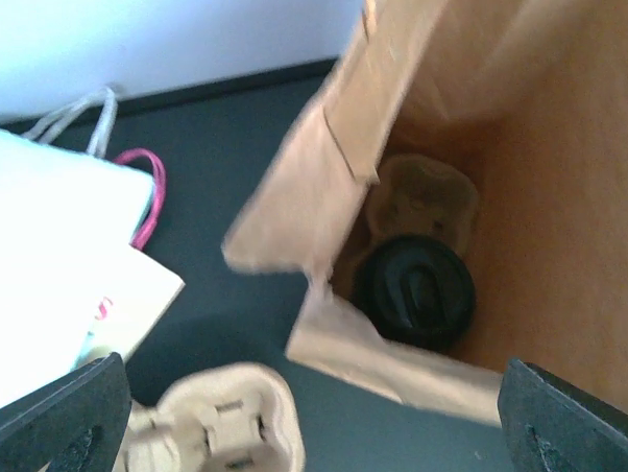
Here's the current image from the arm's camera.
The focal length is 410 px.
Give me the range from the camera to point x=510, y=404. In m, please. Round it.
The camera is 0.09 m from point x=510, y=404.

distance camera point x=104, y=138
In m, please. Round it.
I'd say 0.43 m.

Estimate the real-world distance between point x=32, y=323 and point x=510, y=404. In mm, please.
About 397 mm.

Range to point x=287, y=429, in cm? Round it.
Roughly 30 cm from the viewpoint.

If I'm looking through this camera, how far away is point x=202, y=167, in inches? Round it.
About 18 in from the camera.

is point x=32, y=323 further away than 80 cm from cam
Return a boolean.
False

